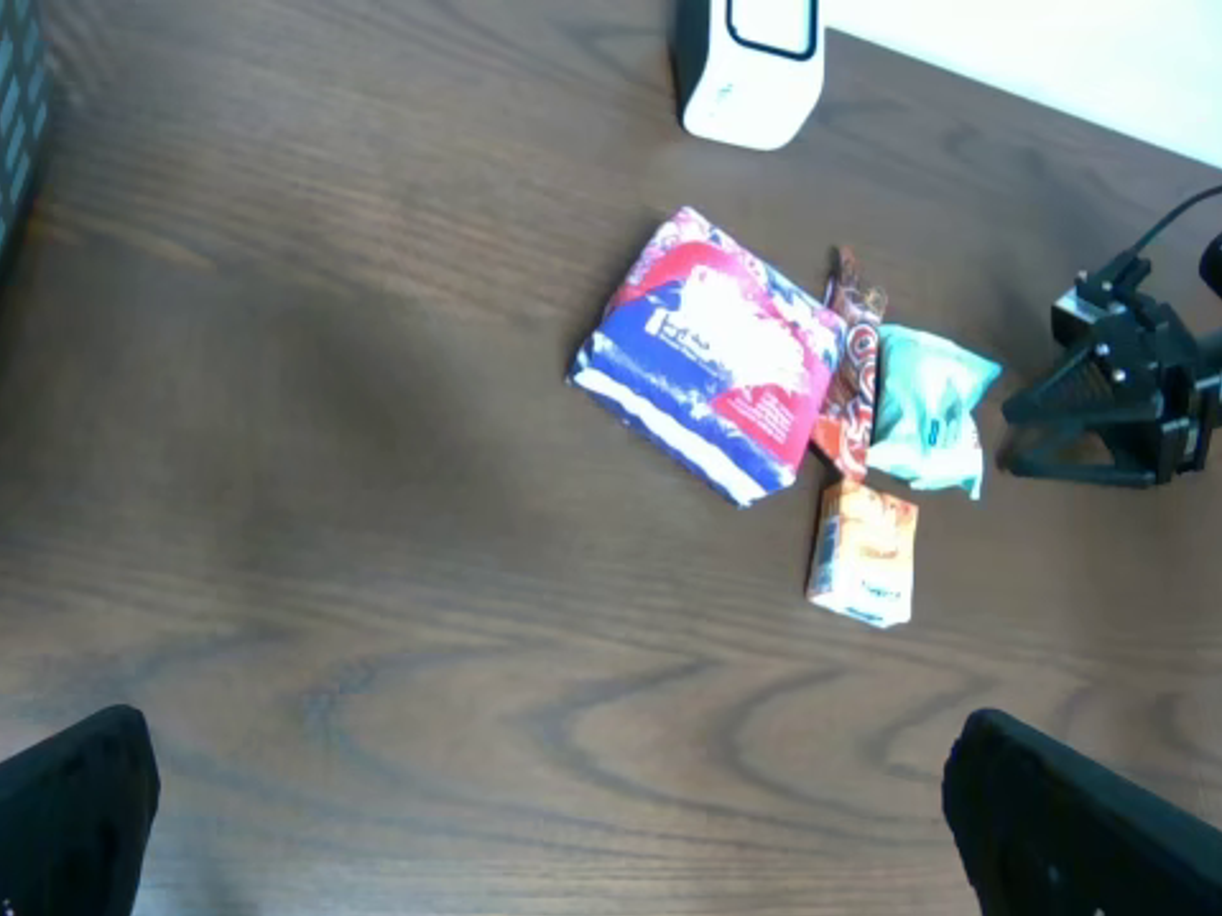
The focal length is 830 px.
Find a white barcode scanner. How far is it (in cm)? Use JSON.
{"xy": [751, 42], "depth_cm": 52.4}
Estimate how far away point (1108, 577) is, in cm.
58.5
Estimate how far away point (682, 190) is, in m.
0.559
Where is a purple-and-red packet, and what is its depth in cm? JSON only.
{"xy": [710, 348], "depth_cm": 46.4}
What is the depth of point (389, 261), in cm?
46.0
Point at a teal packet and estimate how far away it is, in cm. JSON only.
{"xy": [927, 450], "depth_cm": 51.8}
